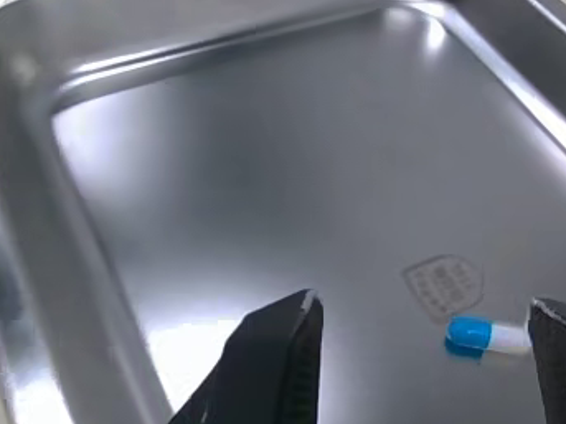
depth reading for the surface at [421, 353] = 176 millimetres.
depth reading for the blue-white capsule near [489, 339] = 178 millimetres.
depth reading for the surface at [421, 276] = 193 millimetres.
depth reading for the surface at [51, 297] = 175 millimetres.
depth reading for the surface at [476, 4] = 259 millimetres.
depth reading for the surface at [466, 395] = 168 millimetres.
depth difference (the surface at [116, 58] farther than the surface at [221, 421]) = 184 millimetres.
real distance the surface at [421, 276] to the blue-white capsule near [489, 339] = 28 millimetres.
